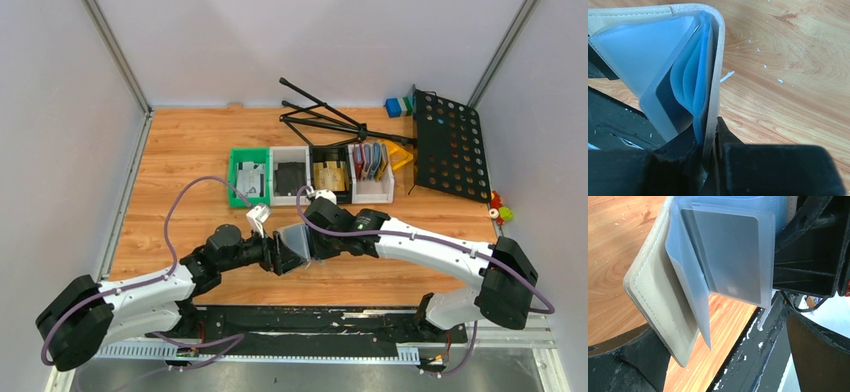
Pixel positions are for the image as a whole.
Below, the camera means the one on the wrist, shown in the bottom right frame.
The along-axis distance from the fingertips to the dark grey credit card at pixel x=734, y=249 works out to 1.1 cm.
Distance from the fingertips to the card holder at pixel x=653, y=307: 6.9 cm.
